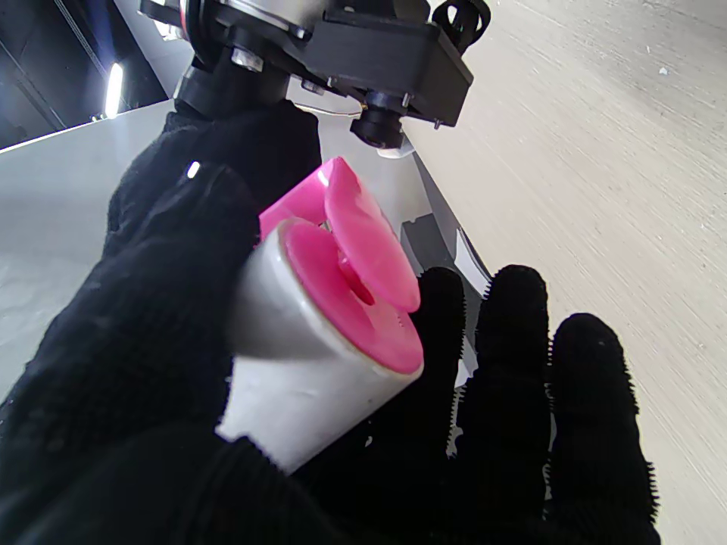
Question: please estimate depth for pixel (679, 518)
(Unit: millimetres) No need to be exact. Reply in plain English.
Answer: Roughly 325 millimeters.

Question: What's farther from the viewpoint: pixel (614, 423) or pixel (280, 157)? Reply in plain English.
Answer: Pixel (280, 157) sits farther back.

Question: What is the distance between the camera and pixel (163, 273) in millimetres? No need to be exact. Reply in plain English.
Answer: Looks like 67 millimeters.

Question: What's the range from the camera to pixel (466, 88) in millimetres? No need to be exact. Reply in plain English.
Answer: 137 millimeters.

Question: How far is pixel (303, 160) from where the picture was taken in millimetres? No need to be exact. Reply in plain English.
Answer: It's roughly 177 millimeters from the lens.

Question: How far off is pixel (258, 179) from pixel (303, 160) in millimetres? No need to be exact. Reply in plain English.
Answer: It comes to 26 millimeters.

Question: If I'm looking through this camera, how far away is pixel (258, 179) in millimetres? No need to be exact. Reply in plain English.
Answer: That's 158 millimeters.

